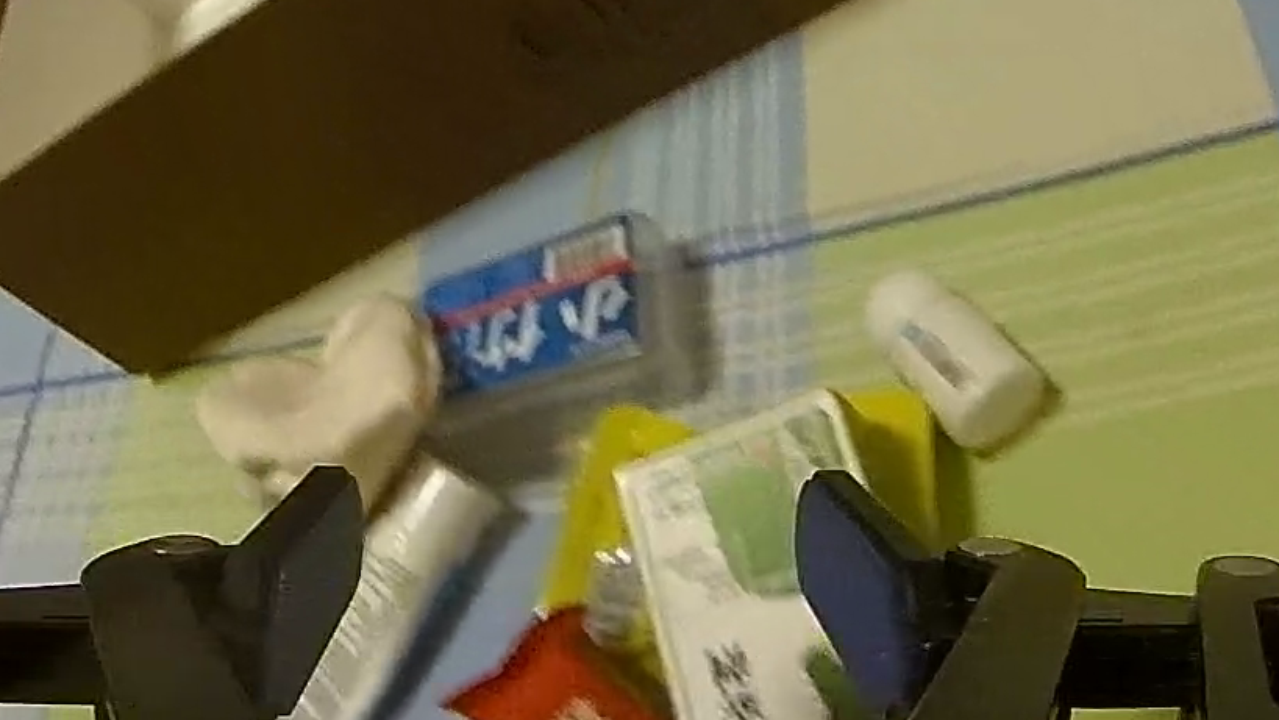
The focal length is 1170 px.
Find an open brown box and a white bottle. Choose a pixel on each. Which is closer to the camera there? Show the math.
Open brown box: at (505, 10), depth: about 36.3 cm
White bottle: at (950, 353), depth: about 27.7 cm
Depths: 27.7 < 36.3
Closer to the camera: white bottle
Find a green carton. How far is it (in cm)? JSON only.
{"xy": [739, 619], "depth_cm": 24.1}
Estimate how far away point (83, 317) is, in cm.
42.6
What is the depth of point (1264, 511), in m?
0.24
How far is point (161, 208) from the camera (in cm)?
39.3
